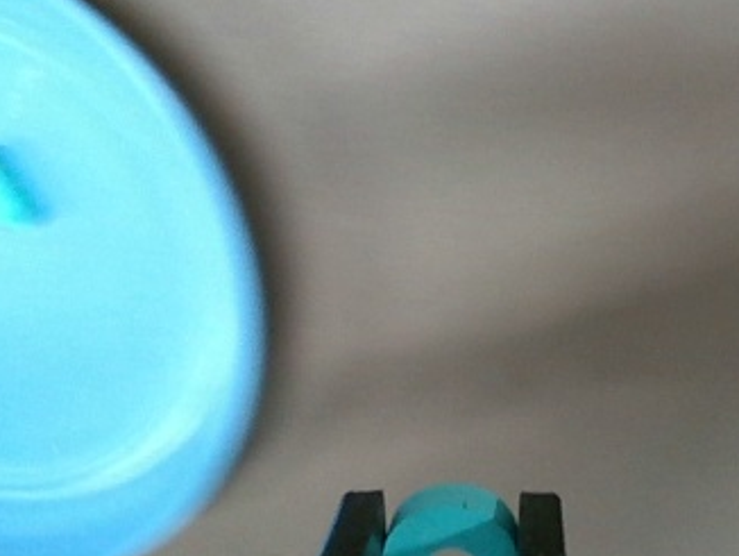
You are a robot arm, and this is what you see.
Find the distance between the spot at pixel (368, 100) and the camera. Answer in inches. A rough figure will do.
roughly 9 inches
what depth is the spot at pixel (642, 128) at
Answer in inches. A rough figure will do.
roughly 9 inches
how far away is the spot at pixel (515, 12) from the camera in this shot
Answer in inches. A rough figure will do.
roughly 9 inches
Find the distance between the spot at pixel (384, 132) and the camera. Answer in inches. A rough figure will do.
roughly 9 inches
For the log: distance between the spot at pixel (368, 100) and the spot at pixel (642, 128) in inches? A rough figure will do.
roughly 3 inches
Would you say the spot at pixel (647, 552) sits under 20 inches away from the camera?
yes
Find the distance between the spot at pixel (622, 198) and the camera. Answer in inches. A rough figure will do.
roughly 9 inches
